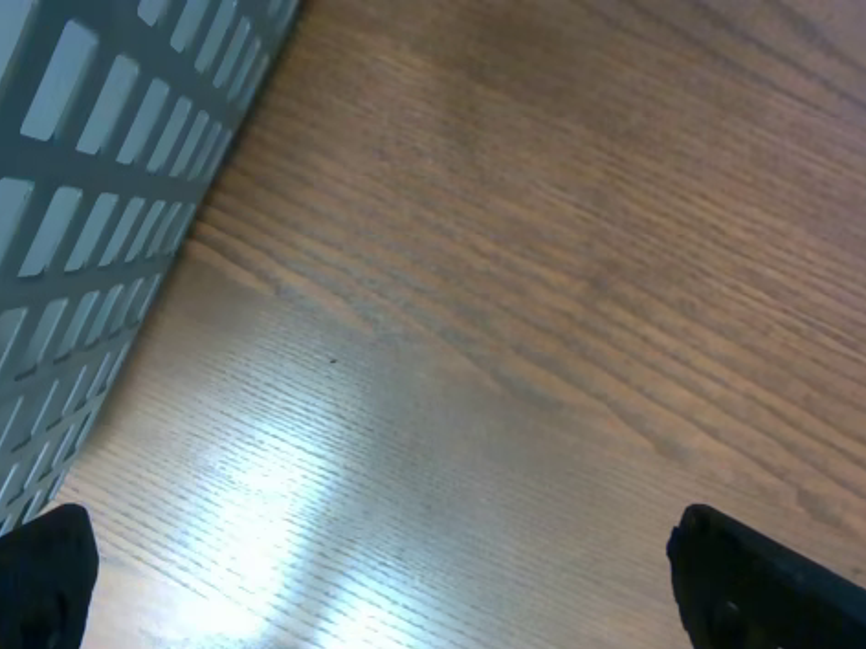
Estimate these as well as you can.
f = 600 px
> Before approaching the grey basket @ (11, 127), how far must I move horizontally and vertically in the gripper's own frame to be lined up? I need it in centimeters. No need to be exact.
Shift 8 cm left and 6 cm up.
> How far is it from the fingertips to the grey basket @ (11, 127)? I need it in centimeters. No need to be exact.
My estimate: 11 cm.
